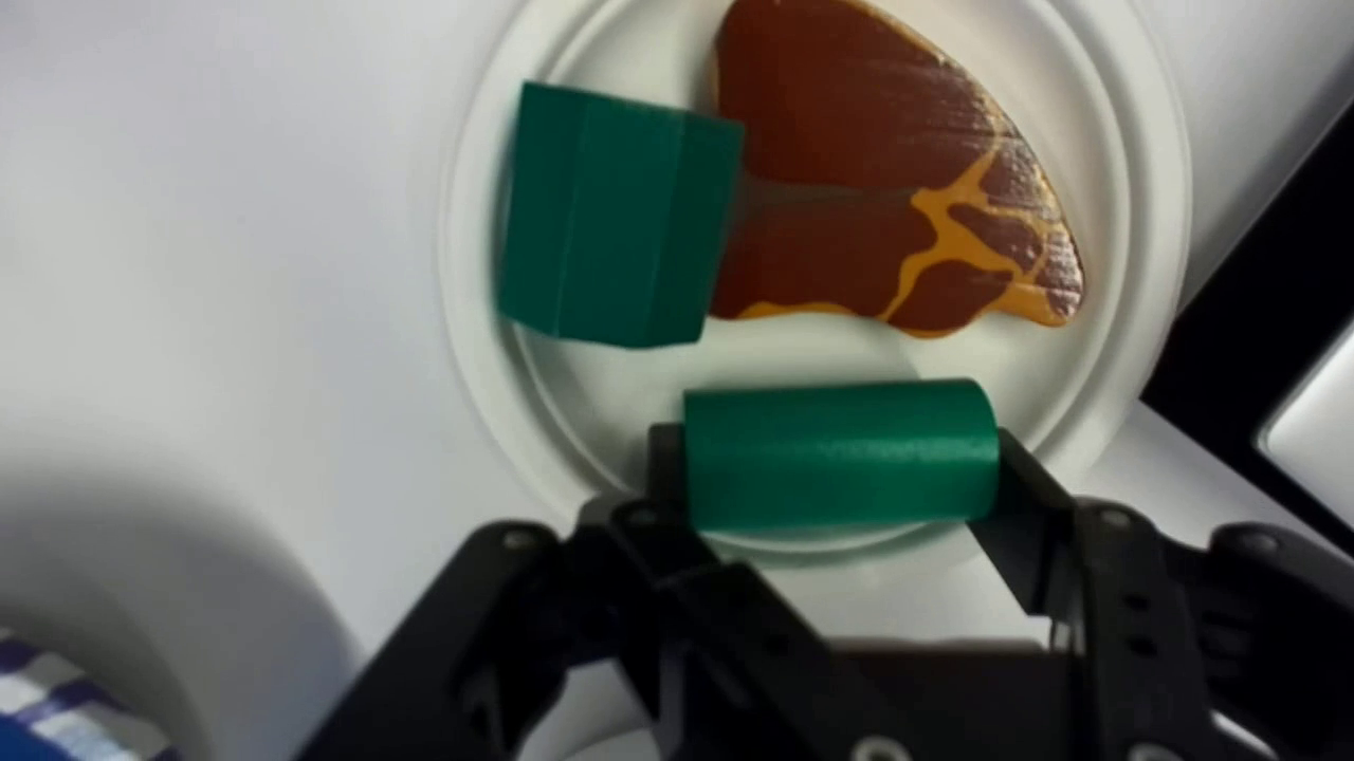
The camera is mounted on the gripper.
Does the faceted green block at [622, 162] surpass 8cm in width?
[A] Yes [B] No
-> B
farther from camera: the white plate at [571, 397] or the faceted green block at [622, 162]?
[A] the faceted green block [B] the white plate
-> B
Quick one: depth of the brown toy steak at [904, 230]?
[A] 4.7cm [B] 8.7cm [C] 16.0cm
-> C
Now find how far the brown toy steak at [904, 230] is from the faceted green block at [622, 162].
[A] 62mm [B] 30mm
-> A
